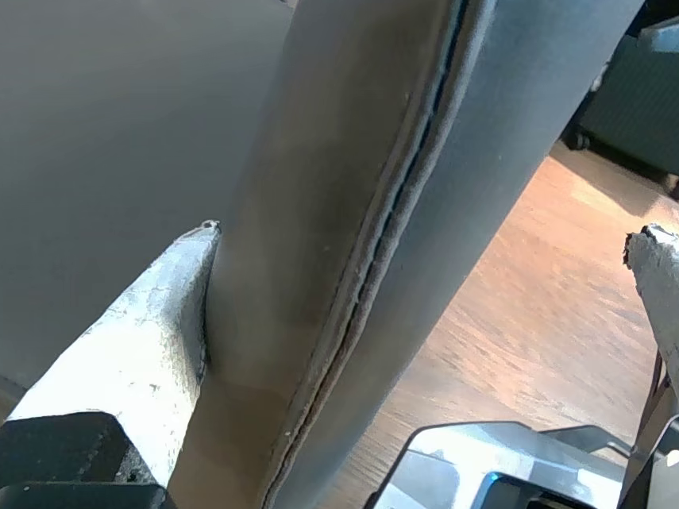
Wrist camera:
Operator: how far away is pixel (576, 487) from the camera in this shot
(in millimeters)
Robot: 564 millimeters
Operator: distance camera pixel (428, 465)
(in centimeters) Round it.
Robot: 57 centimeters
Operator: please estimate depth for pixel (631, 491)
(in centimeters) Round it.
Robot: 37 centimeters
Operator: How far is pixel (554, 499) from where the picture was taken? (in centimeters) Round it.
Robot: 55 centimeters
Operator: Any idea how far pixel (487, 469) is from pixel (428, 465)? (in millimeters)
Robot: 70 millimeters
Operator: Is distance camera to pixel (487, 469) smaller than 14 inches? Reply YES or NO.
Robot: NO
